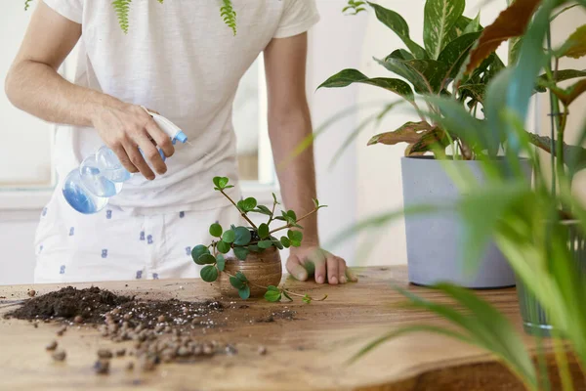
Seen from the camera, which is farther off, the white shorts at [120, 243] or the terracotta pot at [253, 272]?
the white shorts
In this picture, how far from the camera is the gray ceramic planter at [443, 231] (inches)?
61.6 in
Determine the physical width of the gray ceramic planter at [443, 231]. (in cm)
20.8 cm
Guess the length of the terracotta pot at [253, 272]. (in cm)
9.9 cm
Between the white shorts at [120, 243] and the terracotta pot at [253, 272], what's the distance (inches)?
19.2 in
